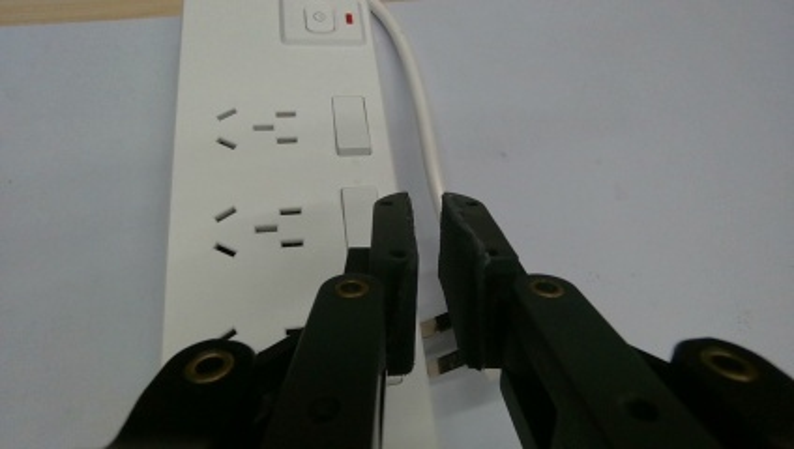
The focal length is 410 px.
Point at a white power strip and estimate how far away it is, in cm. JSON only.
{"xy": [285, 169], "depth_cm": 16.1}
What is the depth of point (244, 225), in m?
0.149
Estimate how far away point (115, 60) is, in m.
0.195
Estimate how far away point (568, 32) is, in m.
0.254
